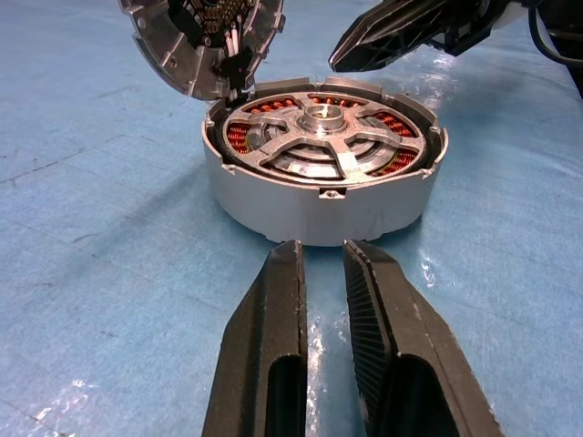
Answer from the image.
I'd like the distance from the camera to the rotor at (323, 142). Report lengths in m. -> The camera is 0.138m from the rotor at (323, 142).
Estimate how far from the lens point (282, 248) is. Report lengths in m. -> About 0.093m from the camera.
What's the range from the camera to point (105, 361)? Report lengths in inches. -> Approximately 3.8in.
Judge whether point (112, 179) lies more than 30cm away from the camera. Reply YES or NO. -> NO
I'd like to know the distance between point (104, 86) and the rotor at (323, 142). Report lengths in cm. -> About 17.8cm apart.
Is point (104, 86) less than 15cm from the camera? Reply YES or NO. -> NO
